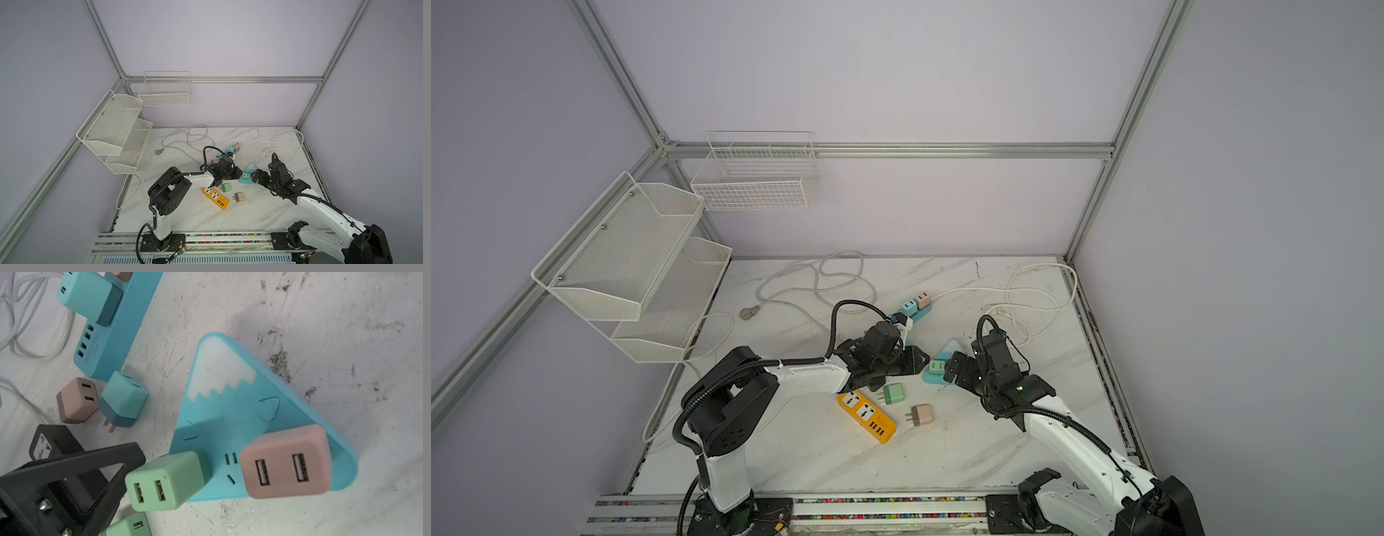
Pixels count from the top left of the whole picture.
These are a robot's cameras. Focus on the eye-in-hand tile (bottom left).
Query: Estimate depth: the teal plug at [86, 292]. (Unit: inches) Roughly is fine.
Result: The camera is 9in from the teal plug at [86, 292].
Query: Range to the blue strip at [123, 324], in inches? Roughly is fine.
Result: Roughly 11in from the viewpoint.
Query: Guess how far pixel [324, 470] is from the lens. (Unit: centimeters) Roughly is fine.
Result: Approximately 10cm.
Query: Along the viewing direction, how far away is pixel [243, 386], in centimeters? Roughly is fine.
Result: 16cm, roughly.
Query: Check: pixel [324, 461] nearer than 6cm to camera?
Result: nope
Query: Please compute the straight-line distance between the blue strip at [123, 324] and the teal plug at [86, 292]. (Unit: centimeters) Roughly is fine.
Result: Straight line: 4cm.
